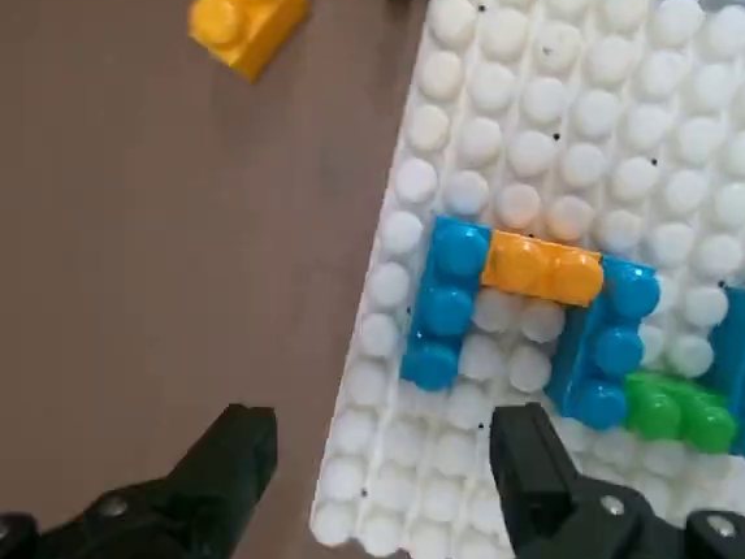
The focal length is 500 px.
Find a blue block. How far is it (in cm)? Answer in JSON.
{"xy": [458, 254], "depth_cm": 25.9}
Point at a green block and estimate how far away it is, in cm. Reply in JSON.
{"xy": [671, 407], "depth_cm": 26.8}
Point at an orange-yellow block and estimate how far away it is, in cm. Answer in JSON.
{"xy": [243, 20], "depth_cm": 27.6}
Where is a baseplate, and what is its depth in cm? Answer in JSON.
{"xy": [596, 108], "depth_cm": 29.0}
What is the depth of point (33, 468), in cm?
35.1
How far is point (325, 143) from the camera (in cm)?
32.9
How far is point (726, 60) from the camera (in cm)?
28.9
